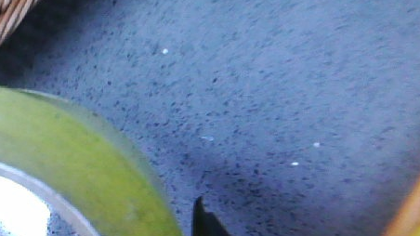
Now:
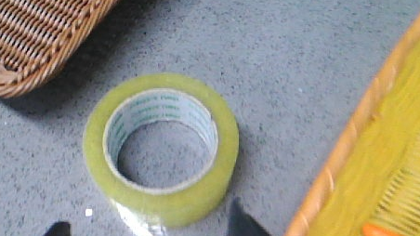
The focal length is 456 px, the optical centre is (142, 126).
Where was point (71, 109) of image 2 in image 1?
hidden
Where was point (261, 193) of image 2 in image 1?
out of view
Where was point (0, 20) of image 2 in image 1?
out of view
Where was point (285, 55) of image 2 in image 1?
[306, 62]
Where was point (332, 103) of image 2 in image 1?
[356, 145]
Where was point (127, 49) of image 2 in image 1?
[88, 24]
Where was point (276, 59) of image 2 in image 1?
[293, 66]
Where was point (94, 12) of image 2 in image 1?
out of view
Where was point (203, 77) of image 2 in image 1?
[189, 82]
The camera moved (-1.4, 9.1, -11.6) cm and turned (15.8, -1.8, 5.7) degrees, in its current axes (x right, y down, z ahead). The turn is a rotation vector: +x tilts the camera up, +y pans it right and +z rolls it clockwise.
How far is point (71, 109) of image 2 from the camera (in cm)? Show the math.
In image 1: hidden, so can't triangulate
Depth ≈ 39.6 cm
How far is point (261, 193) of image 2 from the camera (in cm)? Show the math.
In image 1: out of view, so can't triangulate
Depth ≈ 34.8 cm
